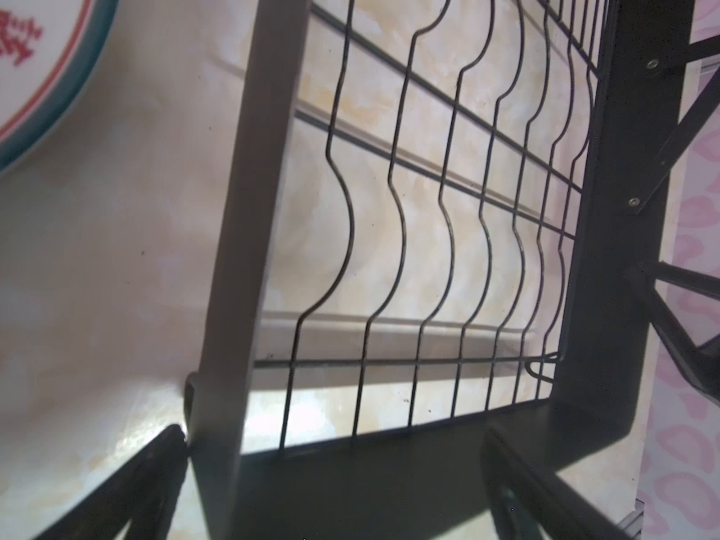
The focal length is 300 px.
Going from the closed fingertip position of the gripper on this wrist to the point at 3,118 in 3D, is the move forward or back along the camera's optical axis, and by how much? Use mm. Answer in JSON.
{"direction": "back", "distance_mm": 22}

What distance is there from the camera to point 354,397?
16.7 cm

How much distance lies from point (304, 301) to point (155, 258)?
0.07 m

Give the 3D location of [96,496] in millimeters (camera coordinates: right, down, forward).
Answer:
(-58, 47, 61)

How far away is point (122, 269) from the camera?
10.1 centimetres

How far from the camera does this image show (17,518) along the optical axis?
89 millimetres

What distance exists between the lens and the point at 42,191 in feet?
0.28

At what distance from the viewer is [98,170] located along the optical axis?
0.311ft

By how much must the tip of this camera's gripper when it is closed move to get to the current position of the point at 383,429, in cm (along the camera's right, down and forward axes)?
(2.3, 3.8, 8.8)

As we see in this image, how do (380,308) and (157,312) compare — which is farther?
(380,308)

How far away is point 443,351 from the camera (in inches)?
7.98

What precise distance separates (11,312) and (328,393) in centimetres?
12.7

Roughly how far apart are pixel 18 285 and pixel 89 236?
0.02 metres

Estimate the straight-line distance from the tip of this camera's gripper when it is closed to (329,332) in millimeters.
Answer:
63

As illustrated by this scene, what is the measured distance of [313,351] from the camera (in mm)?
149

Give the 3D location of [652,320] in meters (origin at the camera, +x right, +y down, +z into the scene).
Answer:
(0.189, 0.031, 0.217)

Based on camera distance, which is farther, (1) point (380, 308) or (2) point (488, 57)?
(2) point (488, 57)

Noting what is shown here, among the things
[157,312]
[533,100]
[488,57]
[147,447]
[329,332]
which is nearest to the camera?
[147,447]

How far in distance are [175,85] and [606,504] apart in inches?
25.48

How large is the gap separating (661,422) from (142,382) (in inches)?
31.38

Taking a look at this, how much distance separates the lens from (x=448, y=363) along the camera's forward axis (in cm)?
20.7

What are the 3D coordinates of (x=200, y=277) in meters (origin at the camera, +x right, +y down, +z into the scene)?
(-0.065, 0.003, 0.117)

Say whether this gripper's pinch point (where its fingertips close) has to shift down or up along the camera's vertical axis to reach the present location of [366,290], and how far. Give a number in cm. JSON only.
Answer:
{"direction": "up", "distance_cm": 4.1}

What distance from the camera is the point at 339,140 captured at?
14.4 centimetres

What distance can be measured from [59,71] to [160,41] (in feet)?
0.13

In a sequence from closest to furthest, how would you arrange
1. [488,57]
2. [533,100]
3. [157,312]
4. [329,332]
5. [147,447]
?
[147,447], [157,312], [329,332], [488,57], [533,100]

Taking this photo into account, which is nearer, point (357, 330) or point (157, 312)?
point (157, 312)
